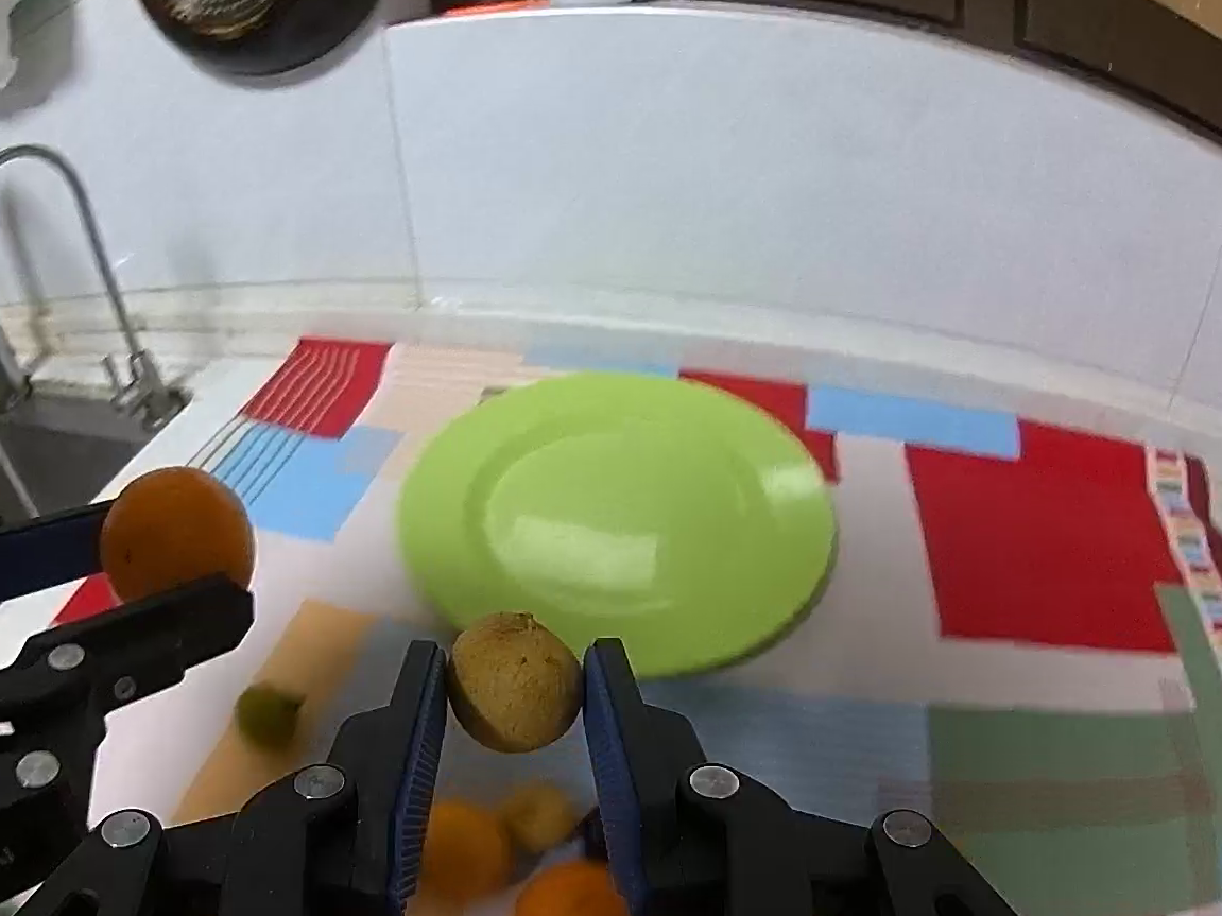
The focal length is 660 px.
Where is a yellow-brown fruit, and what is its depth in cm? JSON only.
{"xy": [515, 683], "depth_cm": 10.9}
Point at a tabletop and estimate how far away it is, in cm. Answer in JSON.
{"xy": [1055, 518], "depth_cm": 29.6}
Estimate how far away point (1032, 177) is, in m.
0.266
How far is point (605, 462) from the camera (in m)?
0.364
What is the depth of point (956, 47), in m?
0.246
